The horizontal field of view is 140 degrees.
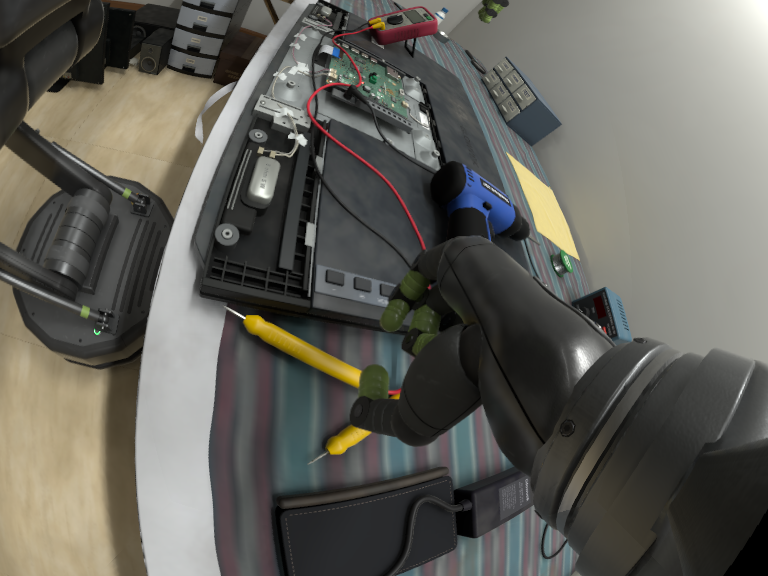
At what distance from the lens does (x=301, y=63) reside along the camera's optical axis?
356mm

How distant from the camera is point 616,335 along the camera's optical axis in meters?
0.48

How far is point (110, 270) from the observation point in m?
0.57

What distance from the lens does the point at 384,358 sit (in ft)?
0.91

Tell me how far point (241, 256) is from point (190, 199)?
75 mm

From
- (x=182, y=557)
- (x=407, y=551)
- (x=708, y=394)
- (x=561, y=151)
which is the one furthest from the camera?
(x=561, y=151)

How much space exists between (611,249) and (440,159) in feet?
1.98

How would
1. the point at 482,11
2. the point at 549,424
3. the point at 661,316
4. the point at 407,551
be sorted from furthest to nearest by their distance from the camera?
the point at 661,316, the point at 482,11, the point at 407,551, the point at 549,424

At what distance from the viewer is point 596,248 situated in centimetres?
74.1

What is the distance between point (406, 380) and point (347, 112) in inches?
14.47

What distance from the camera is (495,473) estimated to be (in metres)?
0.30

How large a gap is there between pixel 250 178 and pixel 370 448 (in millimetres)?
243

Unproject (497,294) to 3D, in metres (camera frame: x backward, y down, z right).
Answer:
(-0.096, 0.002, 0.036)

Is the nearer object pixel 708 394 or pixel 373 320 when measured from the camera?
pixel 708 394

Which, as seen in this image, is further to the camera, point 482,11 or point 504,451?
point 482,11

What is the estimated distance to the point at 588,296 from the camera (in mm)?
549

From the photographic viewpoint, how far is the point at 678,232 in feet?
1.75

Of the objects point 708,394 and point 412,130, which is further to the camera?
point 412,130

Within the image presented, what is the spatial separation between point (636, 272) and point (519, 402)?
2.743ft

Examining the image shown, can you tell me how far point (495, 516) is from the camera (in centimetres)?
23.8

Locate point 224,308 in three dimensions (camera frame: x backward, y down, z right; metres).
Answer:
(-0.214, 0.015, -0.119)

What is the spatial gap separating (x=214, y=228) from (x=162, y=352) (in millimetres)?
100

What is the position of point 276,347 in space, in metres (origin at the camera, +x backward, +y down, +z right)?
(-0.218, 0.043, -0.078)
